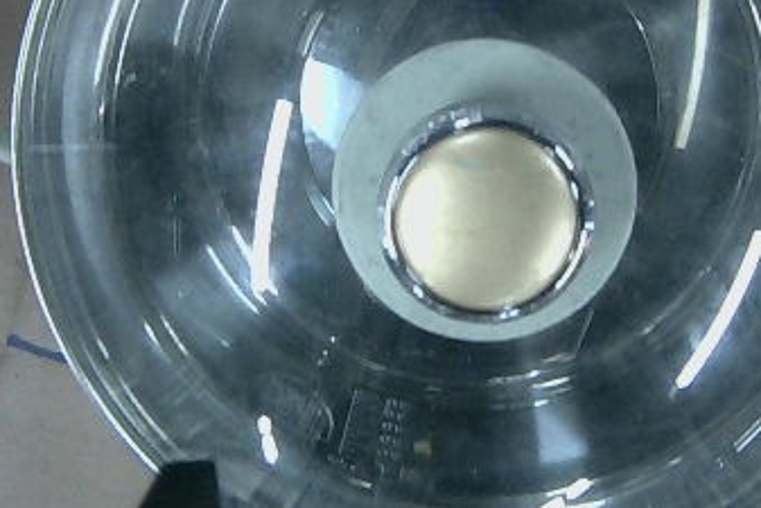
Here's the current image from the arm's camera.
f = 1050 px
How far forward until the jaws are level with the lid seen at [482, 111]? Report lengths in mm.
57 mm

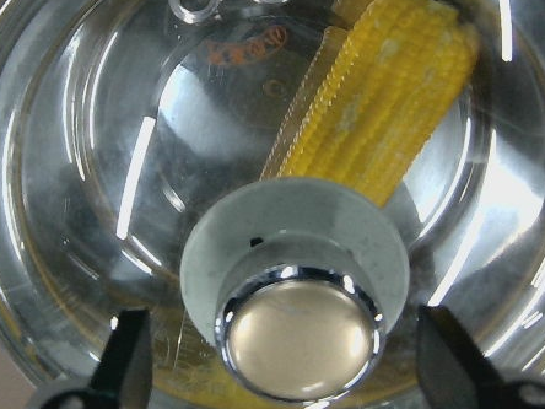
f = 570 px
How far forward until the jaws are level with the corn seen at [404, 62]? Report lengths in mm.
73 mm

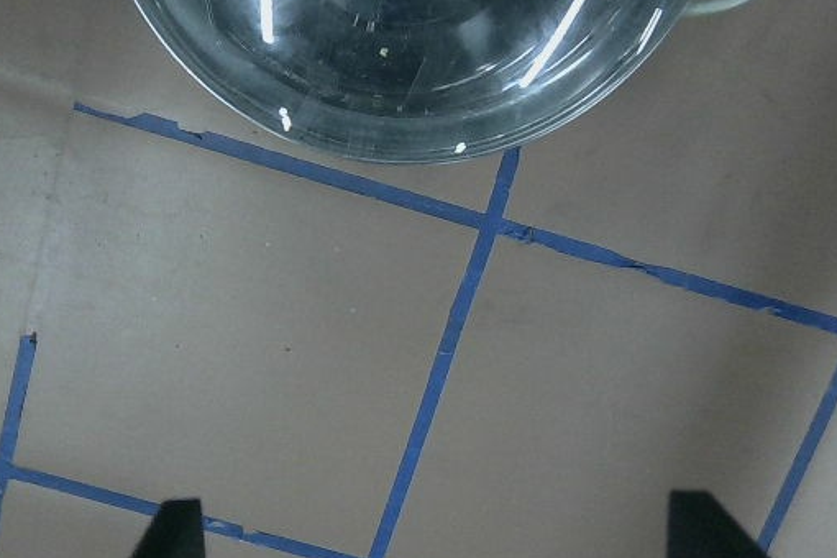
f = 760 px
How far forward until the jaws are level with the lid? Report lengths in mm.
251 mm

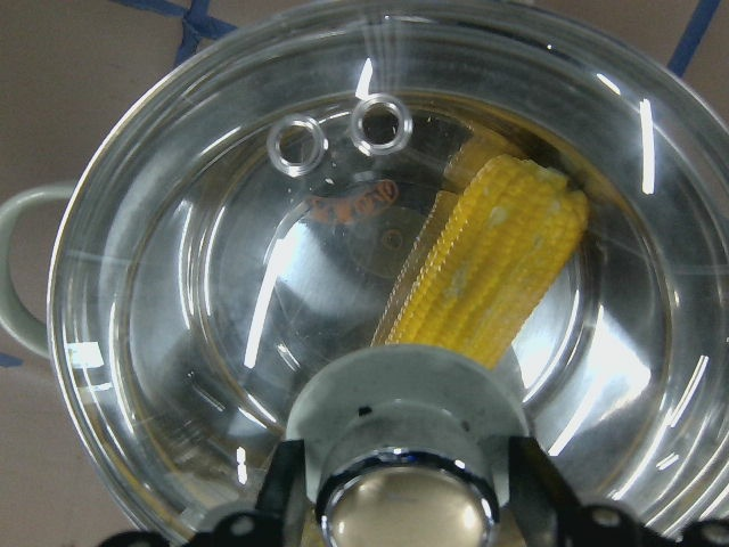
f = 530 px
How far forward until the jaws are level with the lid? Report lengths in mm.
106 mm

